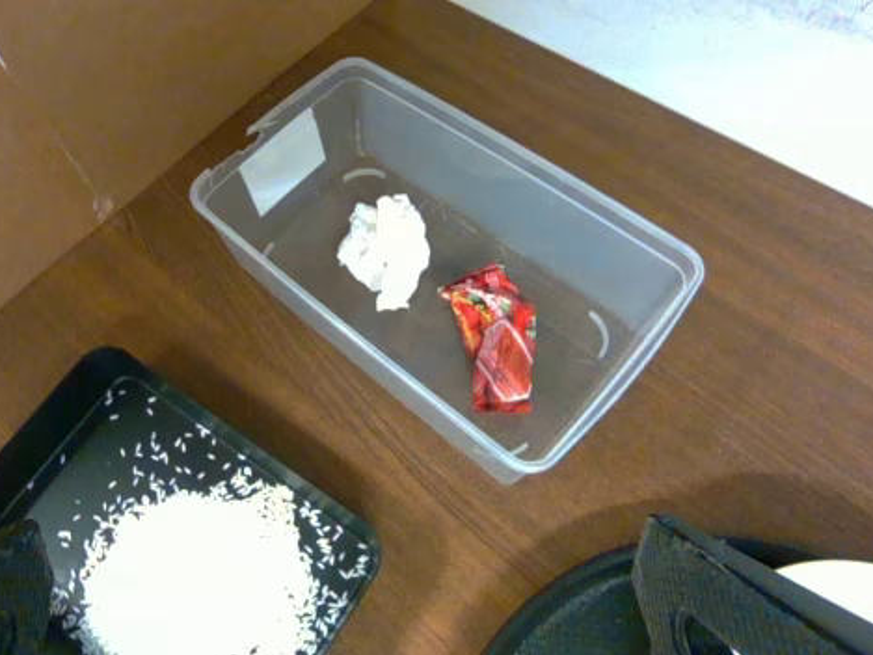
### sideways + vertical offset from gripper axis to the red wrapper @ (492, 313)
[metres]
Right 0.104 m, then down 0.107 m.

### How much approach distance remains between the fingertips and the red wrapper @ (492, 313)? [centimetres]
33.3 cm.

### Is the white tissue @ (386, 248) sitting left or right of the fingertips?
Right.

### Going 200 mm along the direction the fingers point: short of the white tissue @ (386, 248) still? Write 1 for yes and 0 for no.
1

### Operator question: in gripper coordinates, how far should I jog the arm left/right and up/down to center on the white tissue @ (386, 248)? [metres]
Right 0.029 m, then down 0.077 m.

